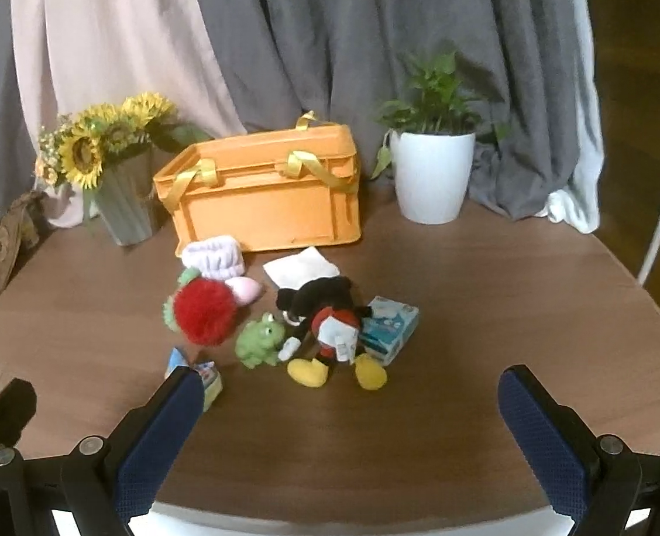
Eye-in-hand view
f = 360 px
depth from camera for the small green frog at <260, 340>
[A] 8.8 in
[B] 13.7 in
B
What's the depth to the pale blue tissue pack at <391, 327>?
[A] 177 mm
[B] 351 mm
B
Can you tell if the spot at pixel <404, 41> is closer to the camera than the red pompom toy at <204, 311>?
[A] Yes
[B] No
B
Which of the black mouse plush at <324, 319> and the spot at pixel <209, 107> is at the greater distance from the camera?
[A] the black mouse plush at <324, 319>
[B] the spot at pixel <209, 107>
B
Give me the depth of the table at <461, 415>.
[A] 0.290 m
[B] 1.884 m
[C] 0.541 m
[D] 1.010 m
A
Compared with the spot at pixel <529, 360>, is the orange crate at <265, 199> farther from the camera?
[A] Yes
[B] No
A
